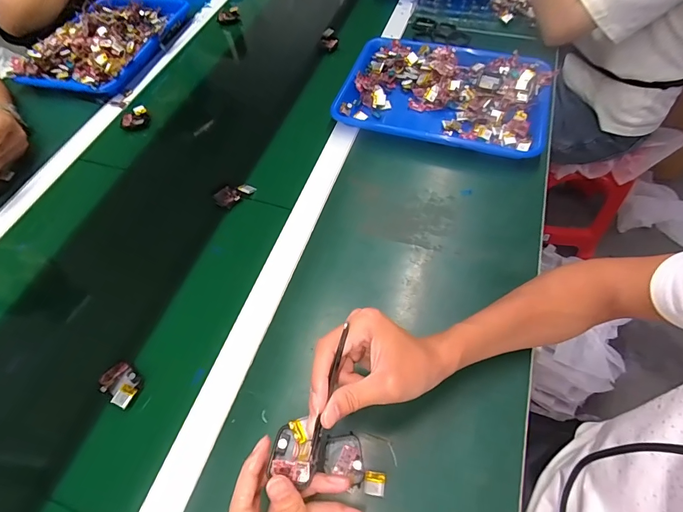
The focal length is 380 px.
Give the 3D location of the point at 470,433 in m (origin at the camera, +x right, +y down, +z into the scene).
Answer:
(0.130, 0.179, 0.383)

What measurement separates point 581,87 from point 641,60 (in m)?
0.130

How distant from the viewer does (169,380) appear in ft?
1.485

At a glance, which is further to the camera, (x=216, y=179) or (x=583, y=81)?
(x=216, y=179)

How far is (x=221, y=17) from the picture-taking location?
0.843m

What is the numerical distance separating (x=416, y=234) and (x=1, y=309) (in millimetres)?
1084

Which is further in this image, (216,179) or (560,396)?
(216,179)

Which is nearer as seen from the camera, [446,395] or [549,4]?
[446,395]

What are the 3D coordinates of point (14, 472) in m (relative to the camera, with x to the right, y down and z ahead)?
(-0.572, 0.378, 0.664)

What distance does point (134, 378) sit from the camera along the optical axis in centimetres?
43.1

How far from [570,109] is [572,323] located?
724mm

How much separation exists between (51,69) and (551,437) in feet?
3.499

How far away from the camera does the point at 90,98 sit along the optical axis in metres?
0.714

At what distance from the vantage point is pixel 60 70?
0.747 meters

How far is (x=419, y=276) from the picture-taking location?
48.1cm

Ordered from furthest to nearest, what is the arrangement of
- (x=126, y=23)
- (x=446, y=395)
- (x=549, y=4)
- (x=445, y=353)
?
(x=126, y=23), (x=549, y=4), (x=446, y=395), (x=445, y=353)

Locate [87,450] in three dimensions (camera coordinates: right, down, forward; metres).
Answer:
(-0.271, 0.207, 0.405)

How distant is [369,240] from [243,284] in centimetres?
18.1

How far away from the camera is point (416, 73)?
26.39 inches

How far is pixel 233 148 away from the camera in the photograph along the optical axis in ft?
4.651

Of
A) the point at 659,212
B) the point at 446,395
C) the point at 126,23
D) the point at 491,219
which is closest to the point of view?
the point at 446,395

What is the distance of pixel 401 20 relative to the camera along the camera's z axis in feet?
2.773

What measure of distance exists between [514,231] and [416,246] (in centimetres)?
13.4
